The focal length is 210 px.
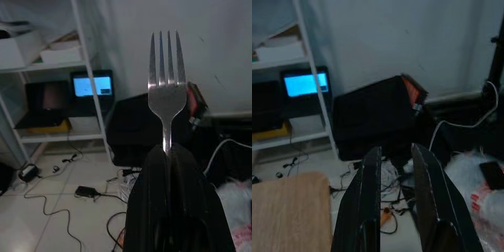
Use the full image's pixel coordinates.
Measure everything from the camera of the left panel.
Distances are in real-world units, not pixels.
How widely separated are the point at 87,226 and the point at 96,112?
0.567 meters

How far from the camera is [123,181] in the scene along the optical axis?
3.850 feet

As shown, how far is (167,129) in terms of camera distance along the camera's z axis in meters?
0.108

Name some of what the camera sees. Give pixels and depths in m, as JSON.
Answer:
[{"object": "fork", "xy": [165, 84], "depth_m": 0.119}]

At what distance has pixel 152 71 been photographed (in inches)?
4.97

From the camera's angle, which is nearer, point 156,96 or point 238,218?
point 156,96

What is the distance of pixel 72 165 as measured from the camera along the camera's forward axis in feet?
4.431

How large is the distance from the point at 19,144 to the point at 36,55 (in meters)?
0.542

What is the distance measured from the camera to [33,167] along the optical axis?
4.238ft

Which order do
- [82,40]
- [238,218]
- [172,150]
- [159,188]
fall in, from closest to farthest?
1. [159,188]
2. [172,150]
3. [238,218]
4. [82,40]

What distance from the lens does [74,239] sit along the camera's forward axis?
96.3cm

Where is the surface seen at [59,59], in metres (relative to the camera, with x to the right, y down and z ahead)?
(-0.320, -0.323, 1.044)

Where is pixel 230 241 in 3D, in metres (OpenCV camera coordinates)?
(0.031, 0.034, 0.059)

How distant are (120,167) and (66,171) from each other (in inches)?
13.01

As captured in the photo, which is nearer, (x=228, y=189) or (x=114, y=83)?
(x=228, y=189)

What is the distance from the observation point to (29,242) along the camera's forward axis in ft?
3.232

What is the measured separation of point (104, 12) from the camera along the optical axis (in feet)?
3.656

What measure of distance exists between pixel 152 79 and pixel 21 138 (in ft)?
4.274
